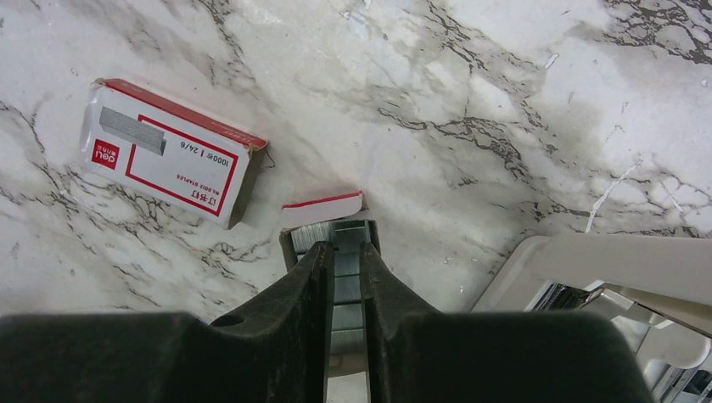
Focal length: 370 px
nearer the camera? the spot at (x=288, y=207) or the spot at (x=3, y=215)
=> the spot at (x=288, y=207)
How much farther than the spot at (x=658, y=111) is the spot at (x=90, y=289) from the camera?
=> 4.1 cm
Guess how far the spot at (x=578, y=215) is from the lens.
=> 15.7 cm
Is the camera more than 8 cm away from the spot at (x=647, y=49)?
=> yep
how far away is the spot at (x=280, y=189) from the camera in this shot
=> 16.4 cm
How much distance lies between the spot at (x=288, y=207) and the spot at (x=658, y=111), point to point?
=> 15.3 cm
